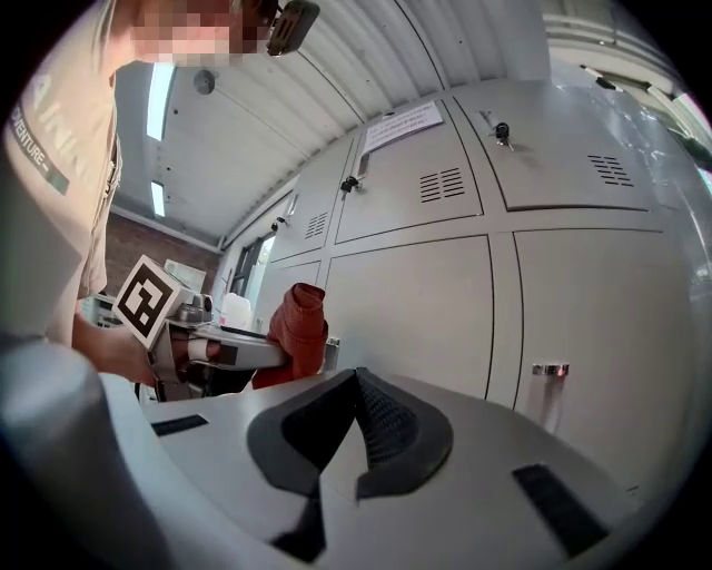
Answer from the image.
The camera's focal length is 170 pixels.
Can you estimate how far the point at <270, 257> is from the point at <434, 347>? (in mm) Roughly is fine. 516 millimeters
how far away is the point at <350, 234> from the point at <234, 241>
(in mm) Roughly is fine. 3899 millimeters
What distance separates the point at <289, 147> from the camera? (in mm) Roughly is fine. 1430 millimeters
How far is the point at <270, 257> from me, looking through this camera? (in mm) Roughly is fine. 504 millimeters
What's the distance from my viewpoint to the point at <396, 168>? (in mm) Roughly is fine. 290 millimeters
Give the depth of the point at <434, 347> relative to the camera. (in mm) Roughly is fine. 175 millimeters
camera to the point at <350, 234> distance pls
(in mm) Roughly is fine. 310 millimeters
